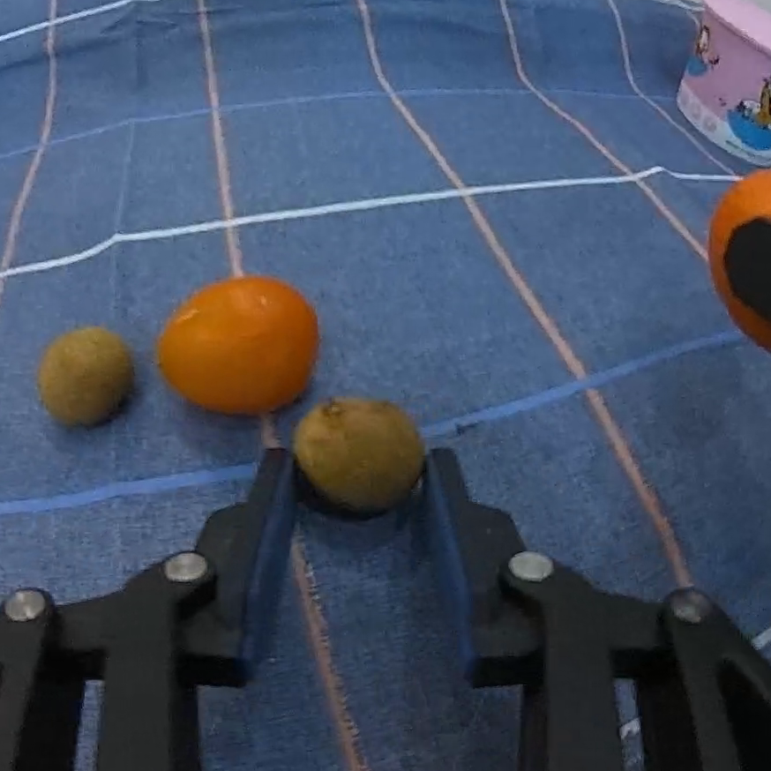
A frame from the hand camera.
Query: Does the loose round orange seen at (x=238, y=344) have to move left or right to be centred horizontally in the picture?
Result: Right
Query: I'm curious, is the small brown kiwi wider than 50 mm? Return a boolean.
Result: False
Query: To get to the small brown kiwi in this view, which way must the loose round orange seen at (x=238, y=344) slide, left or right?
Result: Right
